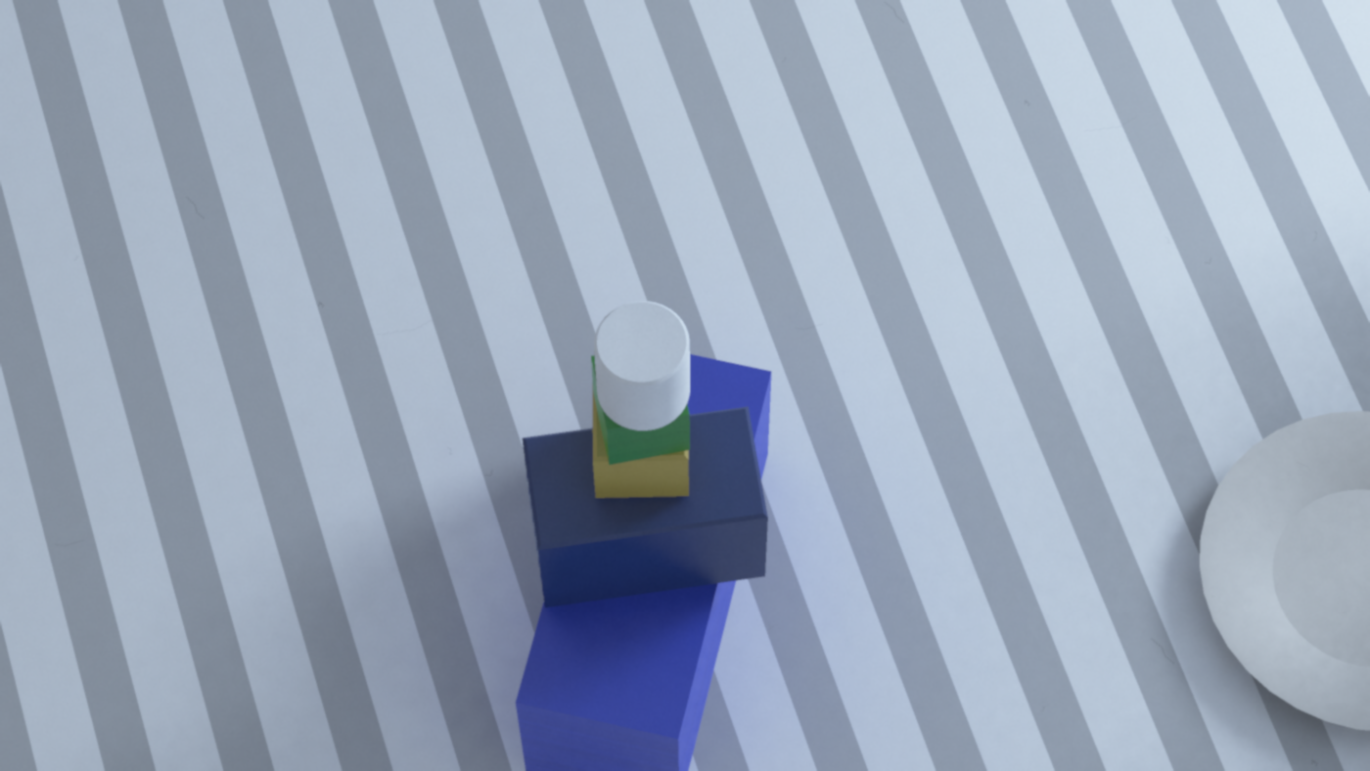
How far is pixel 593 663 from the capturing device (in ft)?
3.940

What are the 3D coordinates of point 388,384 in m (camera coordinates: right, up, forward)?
(-0.126, 0.001, 1.341)

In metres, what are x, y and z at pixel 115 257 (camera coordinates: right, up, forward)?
(-0.247, 0.055, 1.369)

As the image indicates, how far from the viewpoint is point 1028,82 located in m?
1.406

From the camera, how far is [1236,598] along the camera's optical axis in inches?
50.53

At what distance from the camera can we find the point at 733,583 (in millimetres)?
1289

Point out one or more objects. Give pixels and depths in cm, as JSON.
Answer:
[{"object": "block", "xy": [648, 528], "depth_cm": 116.1}]

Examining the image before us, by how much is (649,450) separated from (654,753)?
141 millimetres

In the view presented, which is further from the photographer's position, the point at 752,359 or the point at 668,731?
the point at 752,359

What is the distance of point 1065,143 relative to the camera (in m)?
1.392

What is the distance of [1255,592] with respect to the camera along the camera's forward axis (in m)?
1.287

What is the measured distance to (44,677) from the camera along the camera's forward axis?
50.52 inches

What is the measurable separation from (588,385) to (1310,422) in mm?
303

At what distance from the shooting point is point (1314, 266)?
136.4 cm

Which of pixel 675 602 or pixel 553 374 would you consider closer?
pixel 675 602

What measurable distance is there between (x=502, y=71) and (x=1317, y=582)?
0.423 m

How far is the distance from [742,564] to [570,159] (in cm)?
26.3
